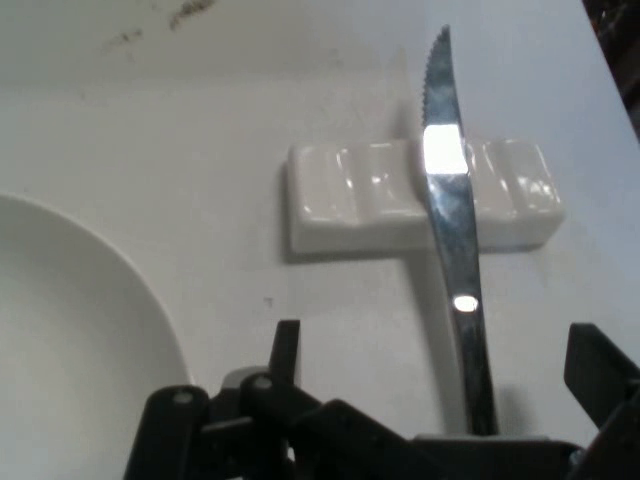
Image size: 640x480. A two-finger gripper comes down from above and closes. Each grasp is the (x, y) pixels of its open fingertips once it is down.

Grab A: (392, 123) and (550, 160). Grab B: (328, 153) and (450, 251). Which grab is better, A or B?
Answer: A

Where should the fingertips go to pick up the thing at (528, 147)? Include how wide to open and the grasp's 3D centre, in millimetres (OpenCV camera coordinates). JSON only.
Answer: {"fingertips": [[385, 125], [542, 270]], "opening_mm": 86, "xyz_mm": [55, -18, 242]}

